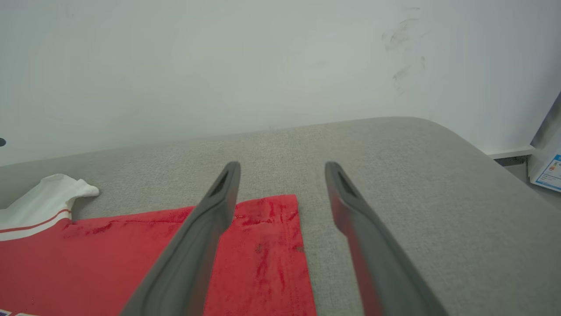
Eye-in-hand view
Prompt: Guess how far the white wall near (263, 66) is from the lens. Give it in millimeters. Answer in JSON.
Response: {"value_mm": 519}

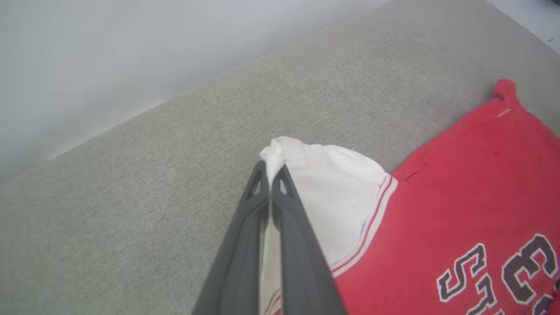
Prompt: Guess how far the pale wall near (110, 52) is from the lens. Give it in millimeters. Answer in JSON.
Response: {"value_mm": 325}

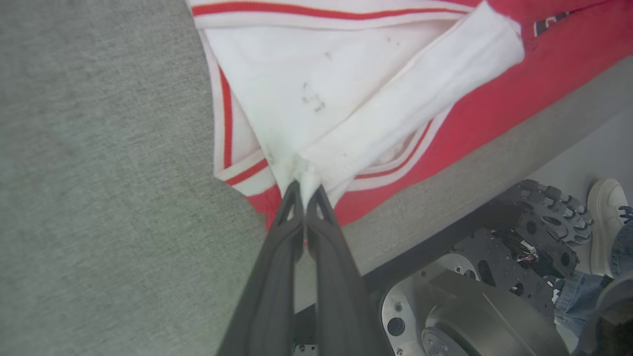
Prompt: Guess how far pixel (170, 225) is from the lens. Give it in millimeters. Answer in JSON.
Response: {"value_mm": 110}

